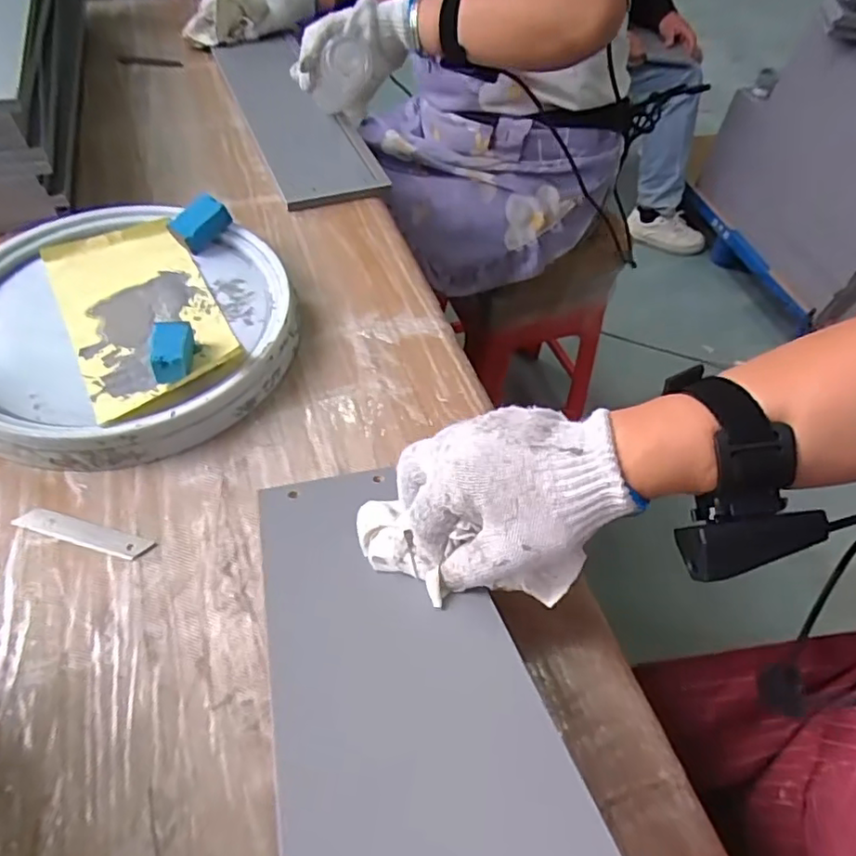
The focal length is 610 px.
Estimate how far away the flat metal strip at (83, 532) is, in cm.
43.7
